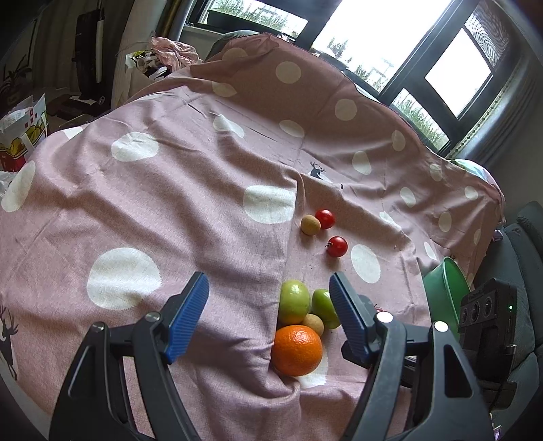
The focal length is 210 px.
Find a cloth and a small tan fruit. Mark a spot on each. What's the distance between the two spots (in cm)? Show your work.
Cloth: at (204, 175), depth ~ 24.1 cm
Small tan fruit: at (310, 224), depth ~ 26.5 cm
Gap across the image ~ 14.4 cm
Depth gap = 26.5 - 24.1 = 2.4 cm
Distance = sqrt(gap across the image**2 + depth gap**2) = sqrt(14.4**2 + 2.4**2) = 14.6 cm
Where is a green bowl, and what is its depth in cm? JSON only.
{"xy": [445, 285], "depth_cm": 23.4}
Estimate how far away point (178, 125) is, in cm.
28.2
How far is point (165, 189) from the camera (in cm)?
20.3
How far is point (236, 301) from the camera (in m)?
0.163
